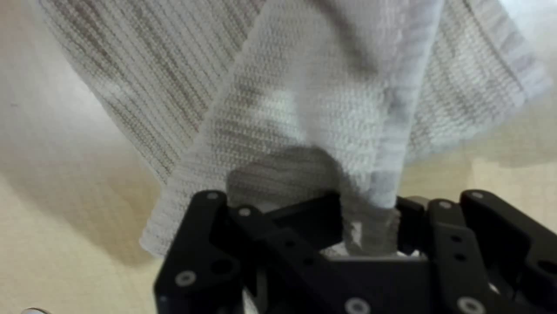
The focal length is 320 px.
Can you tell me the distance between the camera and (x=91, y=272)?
0.871 feet

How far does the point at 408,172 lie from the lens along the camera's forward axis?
0.198m

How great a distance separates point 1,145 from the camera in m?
0.222

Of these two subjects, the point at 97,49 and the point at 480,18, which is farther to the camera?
the point at 97,49

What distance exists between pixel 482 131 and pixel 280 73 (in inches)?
4.61

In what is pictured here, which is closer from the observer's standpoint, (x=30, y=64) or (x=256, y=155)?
(x=256, y=155)

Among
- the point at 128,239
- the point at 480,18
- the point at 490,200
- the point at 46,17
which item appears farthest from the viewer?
the point at 128,239

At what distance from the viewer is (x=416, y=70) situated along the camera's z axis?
146 mm

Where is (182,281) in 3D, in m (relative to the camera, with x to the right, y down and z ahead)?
(-0.026, 0.033, 0.085)

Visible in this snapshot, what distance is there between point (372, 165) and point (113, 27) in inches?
6.21

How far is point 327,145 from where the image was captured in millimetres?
149

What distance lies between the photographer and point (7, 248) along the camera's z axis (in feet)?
0.866

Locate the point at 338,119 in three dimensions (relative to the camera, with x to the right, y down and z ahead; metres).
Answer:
(0.027, -0.018, 0.146)

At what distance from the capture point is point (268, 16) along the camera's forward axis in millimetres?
162

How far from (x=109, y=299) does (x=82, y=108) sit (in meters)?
0.172

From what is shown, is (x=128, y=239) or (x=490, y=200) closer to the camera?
(x=490, y=200)

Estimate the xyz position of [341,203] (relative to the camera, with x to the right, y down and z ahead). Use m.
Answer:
(0.024, 0.018, 0.126)

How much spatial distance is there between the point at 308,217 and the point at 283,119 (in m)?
0.057

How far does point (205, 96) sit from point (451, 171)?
15.5 cm

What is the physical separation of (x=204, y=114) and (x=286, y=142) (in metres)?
0.060

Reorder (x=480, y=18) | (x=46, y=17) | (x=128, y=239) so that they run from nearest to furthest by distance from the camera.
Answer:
(x=480, y=18) → (x=46, y=17) → (x=128, y=239)

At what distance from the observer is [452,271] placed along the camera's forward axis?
0.264 ft

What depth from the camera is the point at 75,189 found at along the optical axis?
9.11 inches
